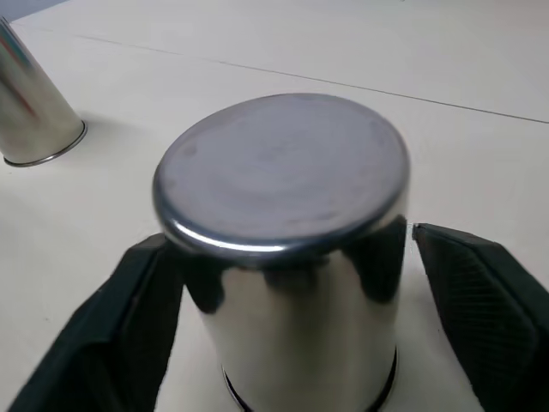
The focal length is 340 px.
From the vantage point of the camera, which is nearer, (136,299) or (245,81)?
(136,299)

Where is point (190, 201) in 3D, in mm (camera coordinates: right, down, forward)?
(-15, -1, 61)

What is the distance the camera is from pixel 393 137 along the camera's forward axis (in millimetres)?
70

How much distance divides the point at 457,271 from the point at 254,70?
24.2 centimetres

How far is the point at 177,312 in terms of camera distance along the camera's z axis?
80mm

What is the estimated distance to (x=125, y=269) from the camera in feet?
0.223

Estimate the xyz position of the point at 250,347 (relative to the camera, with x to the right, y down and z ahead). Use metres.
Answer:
(-0.004, 0.029, 0.069)

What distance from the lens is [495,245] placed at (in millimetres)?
72

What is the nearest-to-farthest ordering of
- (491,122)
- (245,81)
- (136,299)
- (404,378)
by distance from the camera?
(136,299) < (404,378) < (491,122) < (245,81)

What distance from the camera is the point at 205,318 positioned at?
74 mm

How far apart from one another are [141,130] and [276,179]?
20.5 centimetres

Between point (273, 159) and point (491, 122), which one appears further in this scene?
point (491, 122)

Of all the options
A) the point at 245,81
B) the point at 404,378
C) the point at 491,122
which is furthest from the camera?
the point at 245,81

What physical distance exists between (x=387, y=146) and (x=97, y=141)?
8.94 inches

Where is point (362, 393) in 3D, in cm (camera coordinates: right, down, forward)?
(2.3, 4.7, 8.4)

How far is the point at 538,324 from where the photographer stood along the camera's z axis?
0.055m

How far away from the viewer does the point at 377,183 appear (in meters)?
0.061

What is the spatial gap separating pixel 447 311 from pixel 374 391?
0.094 feet

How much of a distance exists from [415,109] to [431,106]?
0.035ft

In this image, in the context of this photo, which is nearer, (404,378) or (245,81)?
(404,378)

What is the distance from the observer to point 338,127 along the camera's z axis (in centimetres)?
7.3

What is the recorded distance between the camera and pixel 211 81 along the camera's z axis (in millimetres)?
273
